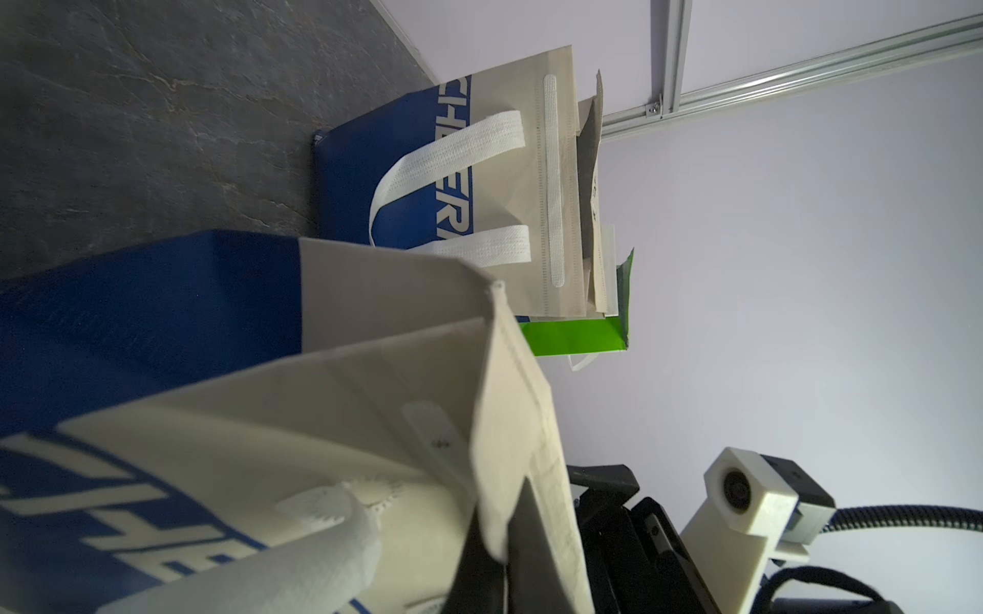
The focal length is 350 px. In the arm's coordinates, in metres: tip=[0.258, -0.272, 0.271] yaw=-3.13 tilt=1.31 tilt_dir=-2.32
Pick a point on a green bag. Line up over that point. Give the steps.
Green bag: pixel (561, 337)
Where the gripper would land: (52, 461)
Error right in the image ≈ 0.298 m
Error up in the image ≈ 0.103 m
Image right, in the arm's axes = (cos(yaw), sin(yaw)) = (cos(-3.13), sin(-3.13)) = (-1.000, -0.012)
Image up, in the arm's axes = (-sin(yaw), cos(yaw)) = (0.012, -1.000)
Move = error right * image right + error up * image up = 0.298 * (-1.000, -0.012) + 0.103 * (0.012, -1.000) = (-0.297, -0.107) m
New position = tip + move = (0.258, -0.272) + (-0.297, -0.107) = (-0.039, -0.379) m
Distance to move = sqrt((-0.297)^2 + (-0.107)^2) = 0.316 m
Lined up before moving (within 0.02 m)? 0.316 >= 0.02, so no
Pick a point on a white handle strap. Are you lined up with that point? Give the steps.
White handle strap: pixel (499, 246)
Where the gripper would land: (52, 461)
Error right in the image ≈ 0.116 m
Error up in the image ≈ 0.131 m
Image right, in the arm's axes = (cos(yaw), sin(yaw)) = (cos(-3.13), sin(-3.13)) = (-1.000, -0.012)
Image up, in the arm's axes = (-sin(yaw), cos(yaw)) = (0.012, -1.000)
Move = error right * image right + error up * image up = 0.116 * (-1.000, -0.012) + 0.131 * (0.012, -1.000) = (-0.114, -0.132) m
New position = tip + move = (0.258, -0.272) + (-0.114, -0.132) = (0.144, -0.404) m
Distance to move = sqrt((-0.114)^2 + (-0.132)^2) = 0.174 m
Lined up (within 0.02 m)? 0.174 >= 0.02, so no
